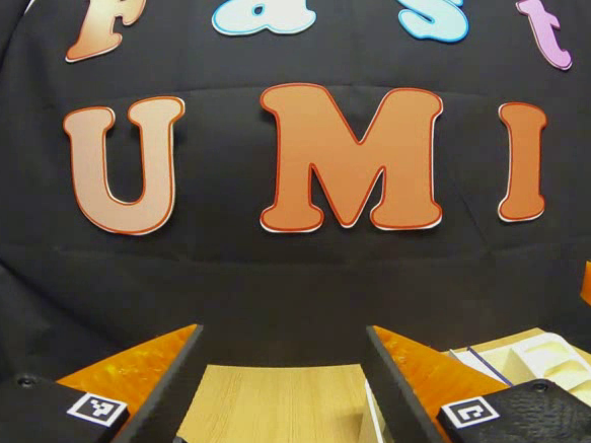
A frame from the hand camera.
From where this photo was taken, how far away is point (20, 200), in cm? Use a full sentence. The depth of point (20, 200) is 65.8 cm.
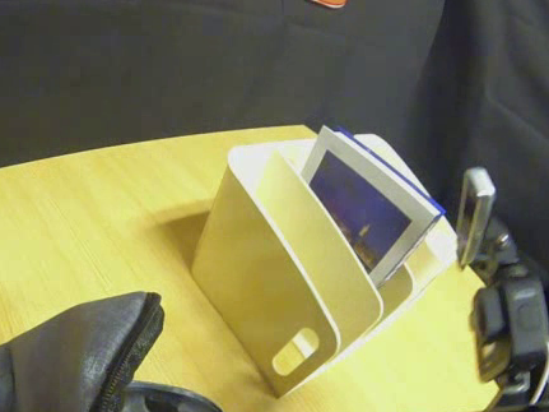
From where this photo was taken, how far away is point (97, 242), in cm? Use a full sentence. The depth of point (97, 242) is 50.3 cm.
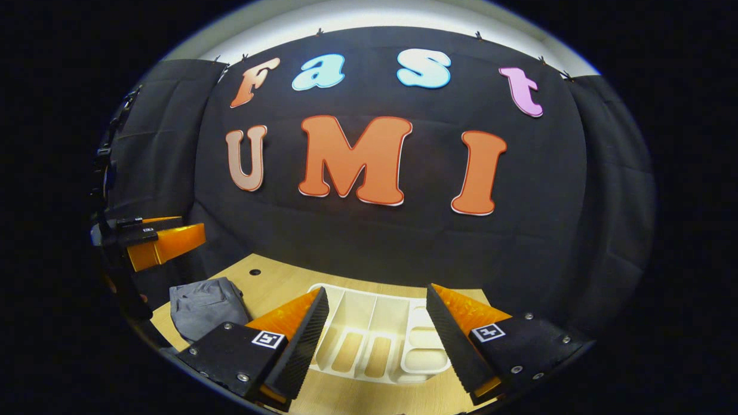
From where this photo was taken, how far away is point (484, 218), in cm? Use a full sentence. The depth of point (484, 218) is 53.3 cm.
